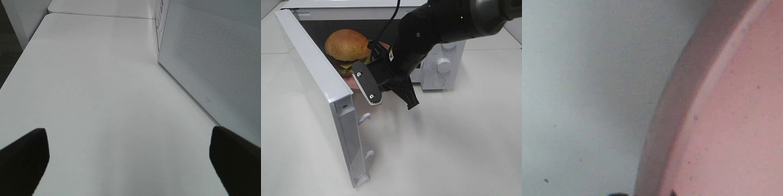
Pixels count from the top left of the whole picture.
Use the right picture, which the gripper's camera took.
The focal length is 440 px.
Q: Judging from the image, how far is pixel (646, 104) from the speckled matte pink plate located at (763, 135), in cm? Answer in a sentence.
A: A string stretched from pixel (646, 104) to the speckled matte pink plate located at (763, 135) would measure 10 cm.
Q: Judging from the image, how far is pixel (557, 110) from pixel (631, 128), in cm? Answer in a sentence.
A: A string stretched from pixel (557, 110) to pixel (631, 128) would measure 5 cm.
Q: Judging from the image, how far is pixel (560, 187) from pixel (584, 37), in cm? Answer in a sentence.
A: A string stretched from pixel (560, 187) to pixel (584, 37) would measure 8 cm.
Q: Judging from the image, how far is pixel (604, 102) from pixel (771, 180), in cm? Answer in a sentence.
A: A string stretched from pixel (604, 102) to pixel (771, 180) would measure 10 cm.
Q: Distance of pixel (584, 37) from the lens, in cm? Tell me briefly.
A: Looking through the camera, pixel (584, 37) is about 20 cm away.
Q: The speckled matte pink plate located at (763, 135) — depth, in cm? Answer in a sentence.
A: The speckled matte pink plate located at (763, 135) lies at roughly 14 cm from the camera.
